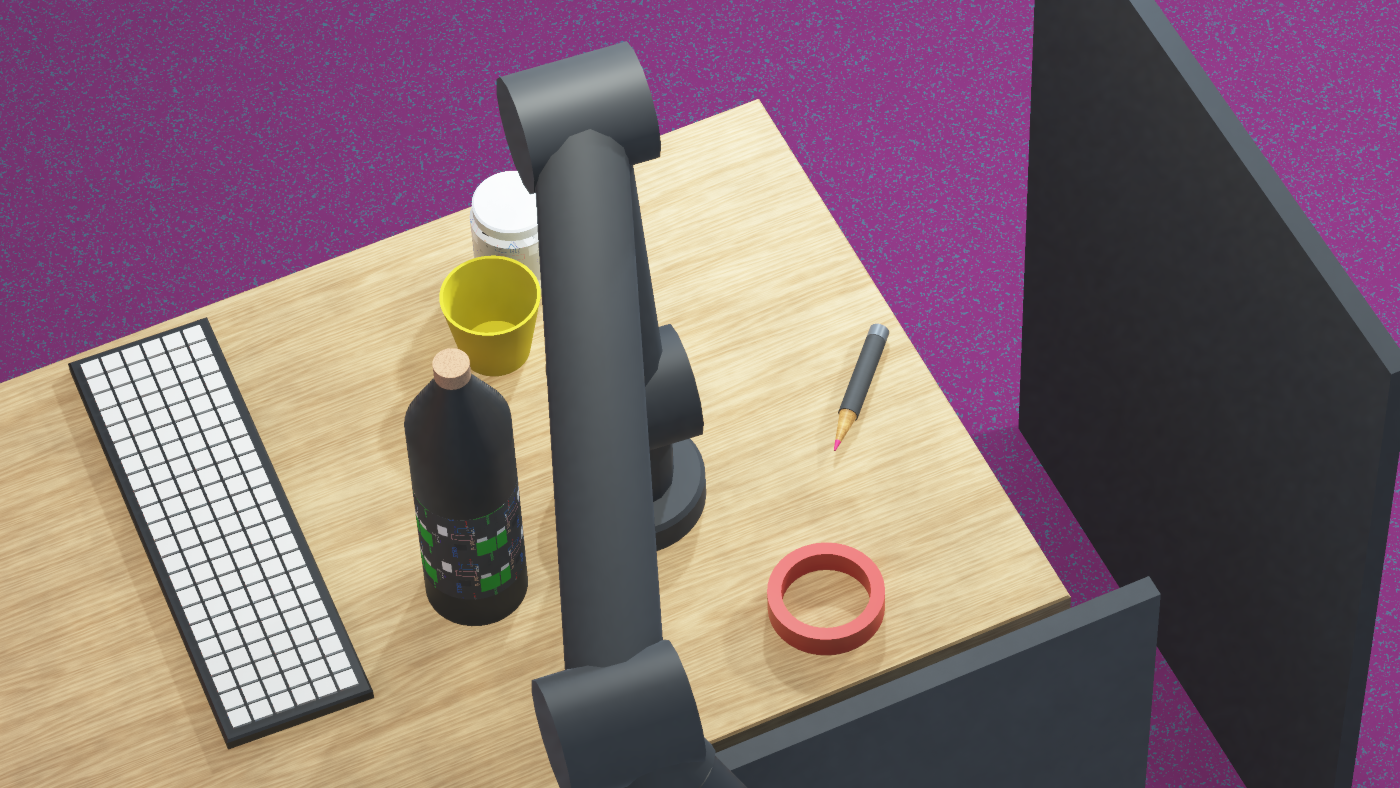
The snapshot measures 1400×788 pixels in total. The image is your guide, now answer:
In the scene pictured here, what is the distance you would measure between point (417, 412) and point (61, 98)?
158.4 centimetres

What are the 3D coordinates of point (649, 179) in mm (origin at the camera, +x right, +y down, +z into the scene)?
(-46, -195, 4423)

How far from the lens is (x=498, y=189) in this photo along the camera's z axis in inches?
168.91

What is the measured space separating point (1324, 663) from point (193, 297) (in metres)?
1.399

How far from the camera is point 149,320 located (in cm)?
522.8

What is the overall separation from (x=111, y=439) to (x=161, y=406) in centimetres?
5.3

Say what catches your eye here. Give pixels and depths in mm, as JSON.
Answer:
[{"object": "marker", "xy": [861, 380], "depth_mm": 4255}]

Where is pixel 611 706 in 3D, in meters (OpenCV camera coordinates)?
(-0.067, 0.235, 3.660)

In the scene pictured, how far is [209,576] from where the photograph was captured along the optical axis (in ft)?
13.620

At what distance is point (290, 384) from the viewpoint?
4.294 m

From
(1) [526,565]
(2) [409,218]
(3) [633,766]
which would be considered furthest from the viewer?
(2) [409,218]

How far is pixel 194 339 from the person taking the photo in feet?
14.127

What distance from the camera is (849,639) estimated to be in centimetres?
409.2

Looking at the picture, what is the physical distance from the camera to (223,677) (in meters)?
4.088

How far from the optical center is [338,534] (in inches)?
165.14

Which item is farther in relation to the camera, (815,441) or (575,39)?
(575,39)

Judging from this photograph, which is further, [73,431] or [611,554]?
[73,431]

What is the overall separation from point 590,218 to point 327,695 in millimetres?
509
